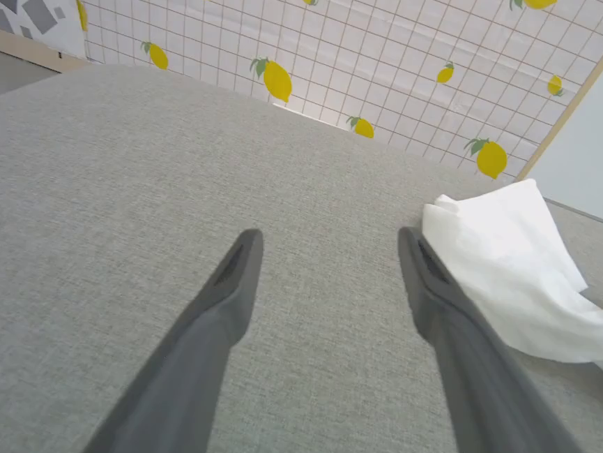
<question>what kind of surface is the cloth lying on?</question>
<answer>a flat grey, fabric-like surface</answer>
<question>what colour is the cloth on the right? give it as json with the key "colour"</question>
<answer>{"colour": "white"}</answer>
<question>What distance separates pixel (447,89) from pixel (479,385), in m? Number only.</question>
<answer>0.852</answer>
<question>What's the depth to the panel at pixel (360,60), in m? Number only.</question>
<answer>0.785</answer>
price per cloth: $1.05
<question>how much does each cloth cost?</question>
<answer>$1.05</answer>
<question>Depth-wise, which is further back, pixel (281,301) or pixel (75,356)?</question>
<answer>pixel (281,301)</answer>
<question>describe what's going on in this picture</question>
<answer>two dark gripper fingers reach in over a plain grey surface, with a crumpled white cloth lying off to the right. behind it there's a white backdrop with a grid pattern and yellow lemons with green leaves.</answer>
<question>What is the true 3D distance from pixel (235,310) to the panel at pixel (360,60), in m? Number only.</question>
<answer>0.829</answer>
